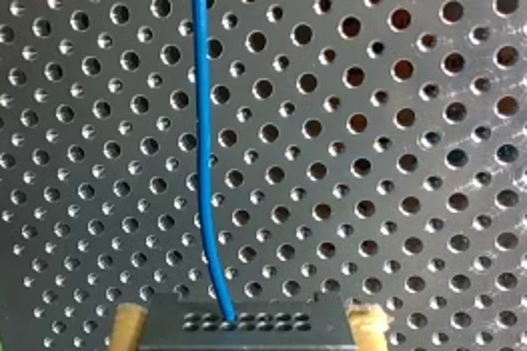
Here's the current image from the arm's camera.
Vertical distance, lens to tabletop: 270 mm.
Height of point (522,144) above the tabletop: 0 mm.
